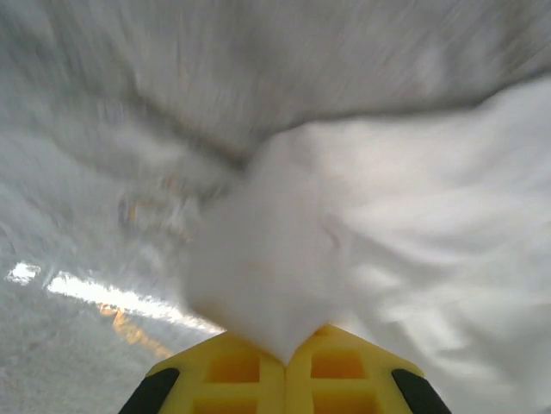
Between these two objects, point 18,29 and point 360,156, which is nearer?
point 18,29

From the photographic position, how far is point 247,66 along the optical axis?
0.19m

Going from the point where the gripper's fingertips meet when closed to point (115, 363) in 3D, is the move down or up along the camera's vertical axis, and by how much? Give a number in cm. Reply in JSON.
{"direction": "down", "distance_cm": 6.3}

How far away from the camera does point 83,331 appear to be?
196 mm

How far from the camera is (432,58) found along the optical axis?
0.765 ft

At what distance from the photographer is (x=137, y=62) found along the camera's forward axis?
0.17 meters

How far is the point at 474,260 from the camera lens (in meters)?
0.31

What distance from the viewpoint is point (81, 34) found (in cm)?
15.5

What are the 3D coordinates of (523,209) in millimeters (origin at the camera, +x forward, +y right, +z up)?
(307, 224, -1)

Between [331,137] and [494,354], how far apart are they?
31.1 cm

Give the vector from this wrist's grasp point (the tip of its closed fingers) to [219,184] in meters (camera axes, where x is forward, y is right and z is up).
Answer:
(0.109, -0.037, 0.049)

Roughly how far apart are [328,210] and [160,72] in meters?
0.14

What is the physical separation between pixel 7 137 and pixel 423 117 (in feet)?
0.82

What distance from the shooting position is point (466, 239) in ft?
0.97

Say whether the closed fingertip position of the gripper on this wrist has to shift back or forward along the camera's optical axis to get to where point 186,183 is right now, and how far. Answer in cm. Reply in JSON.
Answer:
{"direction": "forward", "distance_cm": 10.1}

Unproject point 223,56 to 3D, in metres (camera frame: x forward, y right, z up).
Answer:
(0.181, -0.030, 0.081)

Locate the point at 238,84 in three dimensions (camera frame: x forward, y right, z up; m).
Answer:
(0.189, -0.023, 0.069)

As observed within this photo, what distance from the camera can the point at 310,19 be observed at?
193 millimetres

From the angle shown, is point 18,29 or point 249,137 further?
point 249,137

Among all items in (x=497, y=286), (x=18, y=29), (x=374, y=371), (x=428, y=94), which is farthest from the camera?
(x=497, y=286)

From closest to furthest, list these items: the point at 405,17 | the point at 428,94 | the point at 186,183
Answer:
the point at 186,183, the point at 405,17, the point at 428,94

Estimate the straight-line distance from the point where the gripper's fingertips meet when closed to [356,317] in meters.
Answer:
0.20

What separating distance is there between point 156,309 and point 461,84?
0.876 ft

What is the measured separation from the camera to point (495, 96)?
0.872ft

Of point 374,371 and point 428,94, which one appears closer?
point 374,371

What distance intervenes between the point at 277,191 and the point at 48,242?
13.0 centimetres

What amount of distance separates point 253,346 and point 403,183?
0.695 ft
